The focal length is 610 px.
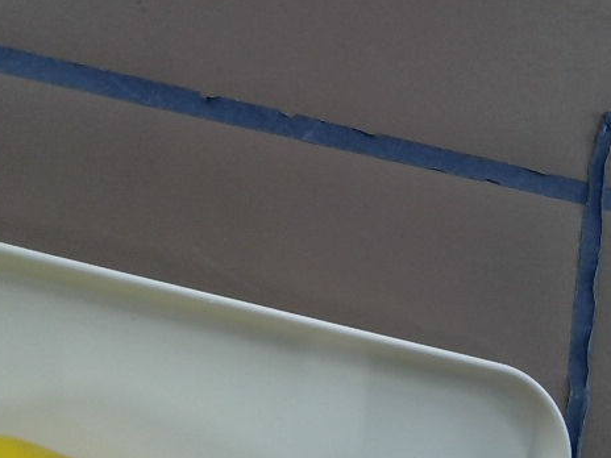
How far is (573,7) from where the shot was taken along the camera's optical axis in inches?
10.54

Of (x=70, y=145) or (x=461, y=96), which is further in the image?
(x=461, y=96)

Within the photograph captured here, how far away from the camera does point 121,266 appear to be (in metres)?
0.222

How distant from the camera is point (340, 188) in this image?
0.784 feet

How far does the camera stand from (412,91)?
25.0 centimetres

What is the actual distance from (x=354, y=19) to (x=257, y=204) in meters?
0.087

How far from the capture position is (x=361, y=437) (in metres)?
0.223

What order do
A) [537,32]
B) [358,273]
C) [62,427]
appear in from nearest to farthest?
[62,427]
[358,273]
[537,32]

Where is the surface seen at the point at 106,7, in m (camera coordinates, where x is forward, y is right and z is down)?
(0.236, -0.075, -0.083)

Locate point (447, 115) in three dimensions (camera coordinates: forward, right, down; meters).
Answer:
(0.250, 0.058, -0.047)

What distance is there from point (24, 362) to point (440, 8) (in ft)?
0.690

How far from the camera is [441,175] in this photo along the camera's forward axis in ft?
0.807

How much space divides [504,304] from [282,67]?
0.129m

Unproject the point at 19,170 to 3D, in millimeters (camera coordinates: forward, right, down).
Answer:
(222, -101, -21)

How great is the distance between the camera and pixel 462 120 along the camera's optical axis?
0.824 ft

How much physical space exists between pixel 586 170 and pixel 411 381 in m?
0.119

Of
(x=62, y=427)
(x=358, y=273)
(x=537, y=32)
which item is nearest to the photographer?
(x=62, y=427)

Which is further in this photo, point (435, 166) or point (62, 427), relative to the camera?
point (435, 166)

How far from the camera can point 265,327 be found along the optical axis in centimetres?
22.2

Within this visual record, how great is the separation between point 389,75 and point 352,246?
0.238 ft

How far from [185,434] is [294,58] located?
147 mm

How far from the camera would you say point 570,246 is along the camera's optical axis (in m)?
0.250

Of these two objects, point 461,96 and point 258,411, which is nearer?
point 258,411
